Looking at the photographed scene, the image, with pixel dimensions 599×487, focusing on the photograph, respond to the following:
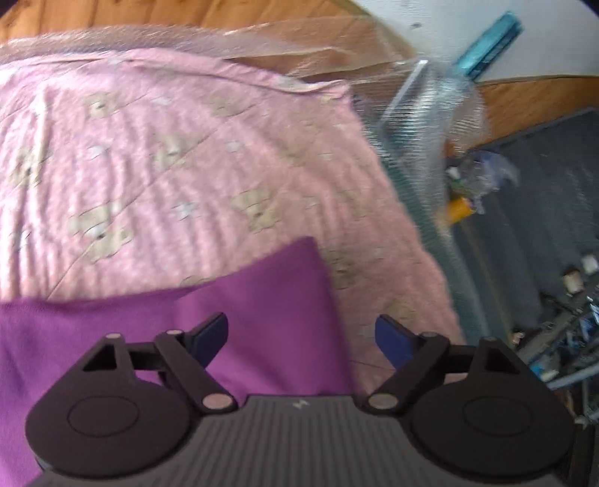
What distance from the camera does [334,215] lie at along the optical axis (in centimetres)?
35.0

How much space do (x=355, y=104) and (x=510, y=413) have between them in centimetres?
66.1

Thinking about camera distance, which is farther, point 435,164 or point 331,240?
point 435,164

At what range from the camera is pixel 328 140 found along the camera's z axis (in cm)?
42.8

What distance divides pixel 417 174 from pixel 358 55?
1.013ft

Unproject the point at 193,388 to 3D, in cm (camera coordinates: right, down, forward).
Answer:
(-2.8, 3.4, 6.4)

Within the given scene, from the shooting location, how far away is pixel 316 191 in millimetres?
352

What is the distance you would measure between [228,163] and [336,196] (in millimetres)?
153

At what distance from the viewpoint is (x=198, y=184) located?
0.255 metres

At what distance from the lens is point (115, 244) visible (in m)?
0.186

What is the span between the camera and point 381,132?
585mm

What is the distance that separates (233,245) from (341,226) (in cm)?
15.0

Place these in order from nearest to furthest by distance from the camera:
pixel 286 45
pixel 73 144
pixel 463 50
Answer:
pixel 73 144
pixel 286 45
pixel 463 50

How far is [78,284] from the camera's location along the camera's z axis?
157mm

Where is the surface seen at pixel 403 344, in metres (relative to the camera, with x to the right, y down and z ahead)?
(0.042, 0.035, 0.107)

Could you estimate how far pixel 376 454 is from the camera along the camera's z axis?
4.3 centimetres

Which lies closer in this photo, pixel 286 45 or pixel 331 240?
pixel 331 240

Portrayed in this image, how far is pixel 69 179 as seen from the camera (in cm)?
17.5

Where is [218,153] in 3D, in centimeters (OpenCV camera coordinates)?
(-9.1, -11.5, 28.5)

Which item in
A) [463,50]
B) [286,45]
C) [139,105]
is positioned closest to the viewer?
[139,105]

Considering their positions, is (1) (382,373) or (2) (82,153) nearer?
(2) (82,153)

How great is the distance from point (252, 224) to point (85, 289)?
167 millimetres

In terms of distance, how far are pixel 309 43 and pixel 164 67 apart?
0.273 metres
